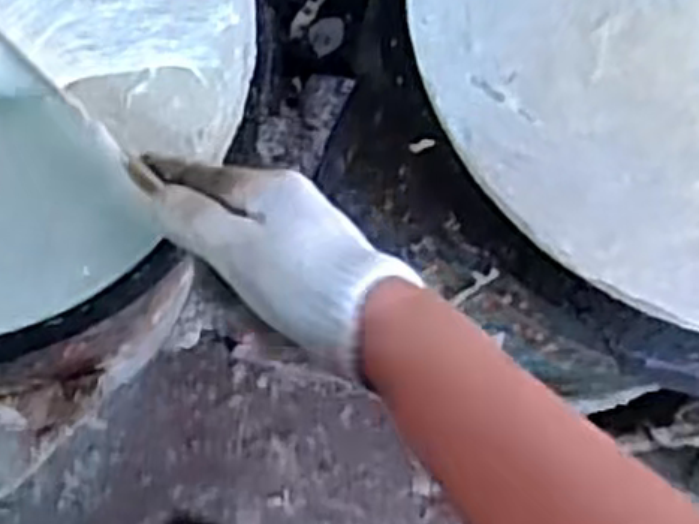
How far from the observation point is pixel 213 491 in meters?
1.331

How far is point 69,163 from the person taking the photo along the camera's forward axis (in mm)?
540

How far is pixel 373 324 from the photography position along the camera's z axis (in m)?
0.453

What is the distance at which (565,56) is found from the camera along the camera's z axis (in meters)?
0.648

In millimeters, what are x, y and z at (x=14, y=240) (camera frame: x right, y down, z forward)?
(-177, -11, 532)

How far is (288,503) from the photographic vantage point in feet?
4.406

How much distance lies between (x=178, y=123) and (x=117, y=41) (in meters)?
0.060

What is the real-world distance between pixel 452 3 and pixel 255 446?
825 mm

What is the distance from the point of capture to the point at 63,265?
538 mm

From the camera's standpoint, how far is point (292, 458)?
4.448ft

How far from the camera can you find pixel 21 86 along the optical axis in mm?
538

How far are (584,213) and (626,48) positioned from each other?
10.7cm

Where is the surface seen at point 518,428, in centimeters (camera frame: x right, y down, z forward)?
(6.5, 6.7, 45.4)

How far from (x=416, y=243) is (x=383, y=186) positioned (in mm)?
51

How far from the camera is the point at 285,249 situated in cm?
46.1

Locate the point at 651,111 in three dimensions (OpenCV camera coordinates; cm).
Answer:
(16.8, -8.8, 64.4)

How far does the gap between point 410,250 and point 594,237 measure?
172 mm

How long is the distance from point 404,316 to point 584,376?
37.0 centimetres
